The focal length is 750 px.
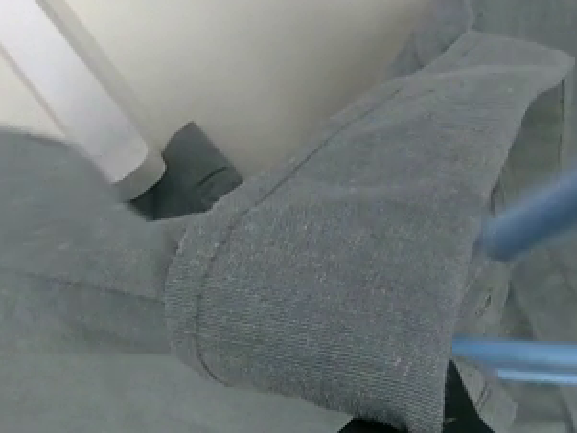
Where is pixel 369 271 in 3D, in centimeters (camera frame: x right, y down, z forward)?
(1.2, 0.8, 11.2)

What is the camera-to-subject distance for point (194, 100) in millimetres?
443

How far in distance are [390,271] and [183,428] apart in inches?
8.93

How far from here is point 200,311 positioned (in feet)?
0.41

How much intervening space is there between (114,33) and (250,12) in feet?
0.25

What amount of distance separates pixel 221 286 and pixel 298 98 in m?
0.32

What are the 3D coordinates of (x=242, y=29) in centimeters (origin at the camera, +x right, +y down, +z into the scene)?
(-2.4, -10.4, 44.2)

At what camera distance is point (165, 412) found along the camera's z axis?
1.035 ft

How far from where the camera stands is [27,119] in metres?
0.45

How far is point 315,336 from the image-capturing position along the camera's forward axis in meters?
0.11

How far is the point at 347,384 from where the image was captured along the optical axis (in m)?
0.11

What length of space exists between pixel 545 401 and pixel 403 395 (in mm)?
283

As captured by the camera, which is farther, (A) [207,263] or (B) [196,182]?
(B) [196,182]

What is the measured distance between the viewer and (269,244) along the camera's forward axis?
0.400 feet

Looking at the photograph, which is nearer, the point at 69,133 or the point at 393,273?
the point at 393,273

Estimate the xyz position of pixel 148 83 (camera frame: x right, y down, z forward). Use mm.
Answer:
(-76, -74, 445)

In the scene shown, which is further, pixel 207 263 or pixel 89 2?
pixel 89 2

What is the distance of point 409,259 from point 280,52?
0.34m

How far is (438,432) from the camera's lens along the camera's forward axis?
0.10 m

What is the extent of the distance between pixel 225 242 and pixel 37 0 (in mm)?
351

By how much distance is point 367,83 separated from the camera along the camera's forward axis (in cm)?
43.5
